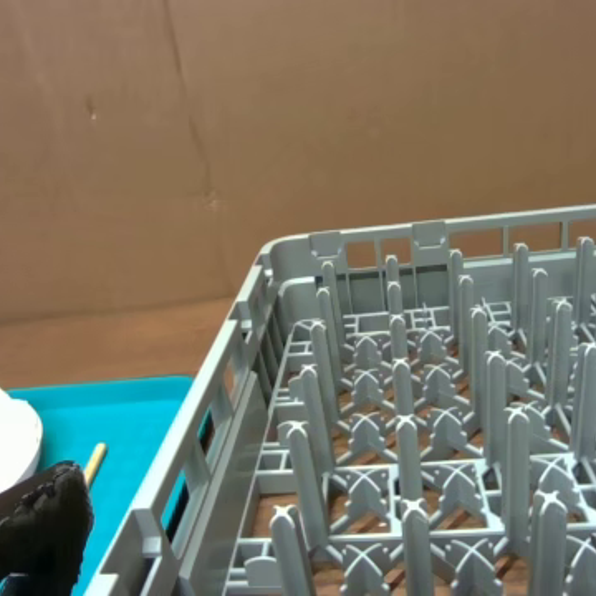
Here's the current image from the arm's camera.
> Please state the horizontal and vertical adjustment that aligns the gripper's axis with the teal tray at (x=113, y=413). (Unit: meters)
Move 0.194 meters left and 0.204 meters down.
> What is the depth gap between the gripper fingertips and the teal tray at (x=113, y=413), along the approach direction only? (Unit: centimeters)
About 29.4 centimeters.
